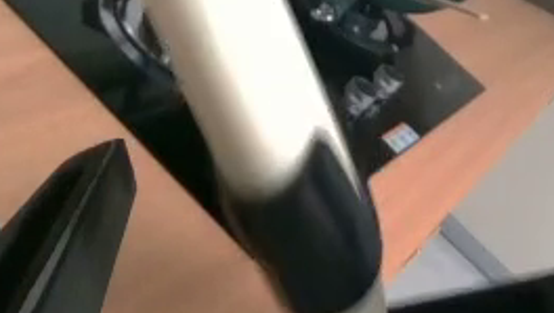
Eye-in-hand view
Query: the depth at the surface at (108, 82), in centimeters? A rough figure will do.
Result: 62 centimeters
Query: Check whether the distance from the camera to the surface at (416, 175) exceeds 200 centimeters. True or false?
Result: false
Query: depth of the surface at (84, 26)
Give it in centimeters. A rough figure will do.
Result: 66 centimeters
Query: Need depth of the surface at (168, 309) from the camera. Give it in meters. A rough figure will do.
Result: 0.48 meters
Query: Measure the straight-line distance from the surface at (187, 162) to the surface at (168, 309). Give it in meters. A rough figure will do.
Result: 0.16 meters
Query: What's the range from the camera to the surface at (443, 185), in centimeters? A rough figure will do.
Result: 76 centimeters
